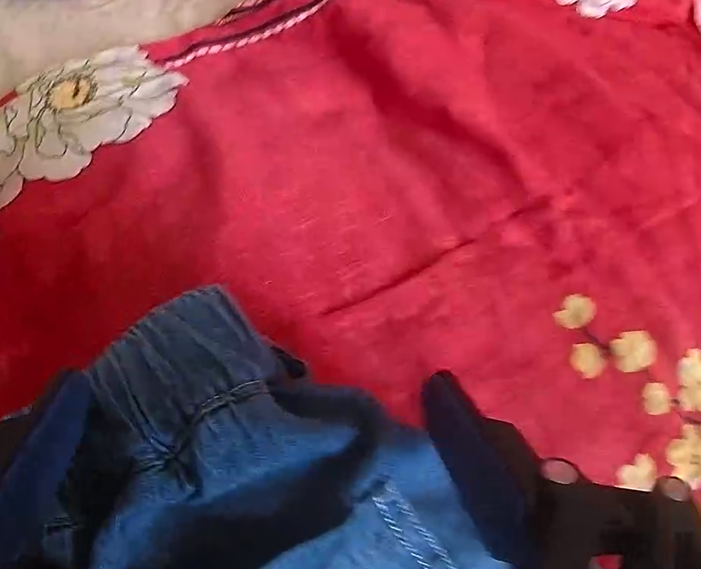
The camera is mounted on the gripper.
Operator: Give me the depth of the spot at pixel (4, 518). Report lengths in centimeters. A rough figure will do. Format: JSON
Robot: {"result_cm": 6}
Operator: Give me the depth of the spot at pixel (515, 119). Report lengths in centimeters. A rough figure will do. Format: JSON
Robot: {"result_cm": 22}
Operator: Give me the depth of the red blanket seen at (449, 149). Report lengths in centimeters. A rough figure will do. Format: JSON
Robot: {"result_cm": 21}
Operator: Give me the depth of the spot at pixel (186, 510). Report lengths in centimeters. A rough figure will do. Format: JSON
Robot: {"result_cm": 9}
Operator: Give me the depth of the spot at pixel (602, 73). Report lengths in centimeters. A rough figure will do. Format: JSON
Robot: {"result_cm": 25}
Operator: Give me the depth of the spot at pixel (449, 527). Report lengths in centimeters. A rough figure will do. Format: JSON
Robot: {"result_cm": 11}
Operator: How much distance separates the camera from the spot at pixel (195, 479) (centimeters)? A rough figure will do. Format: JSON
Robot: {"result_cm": 9}
